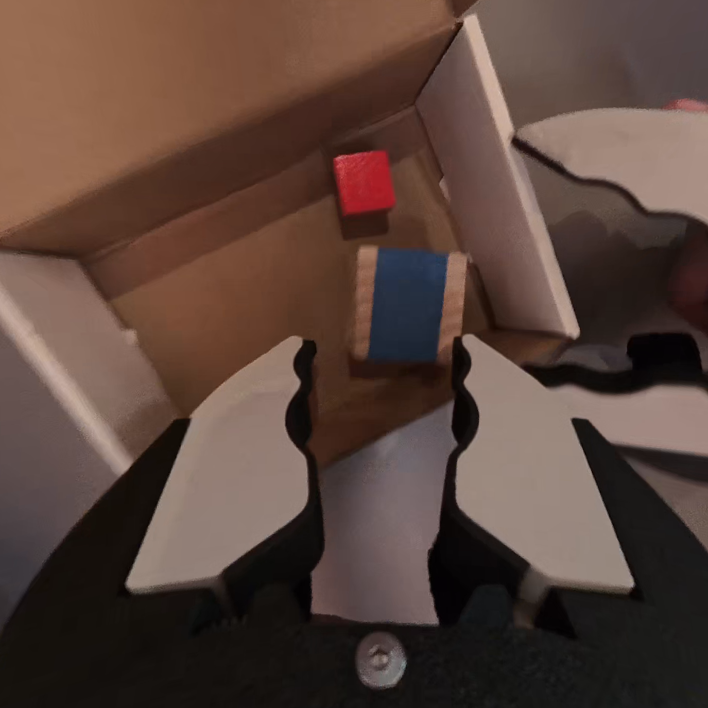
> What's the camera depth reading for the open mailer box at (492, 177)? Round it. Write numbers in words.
Fourteen centimetres.
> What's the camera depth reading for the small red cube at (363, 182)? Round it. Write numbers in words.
Sixteen centimetres.
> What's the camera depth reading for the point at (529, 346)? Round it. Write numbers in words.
Fifteen centimetres.
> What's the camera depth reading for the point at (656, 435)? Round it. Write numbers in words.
Fourteen centimetres.
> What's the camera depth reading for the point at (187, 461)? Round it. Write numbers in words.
Eight centimetres.
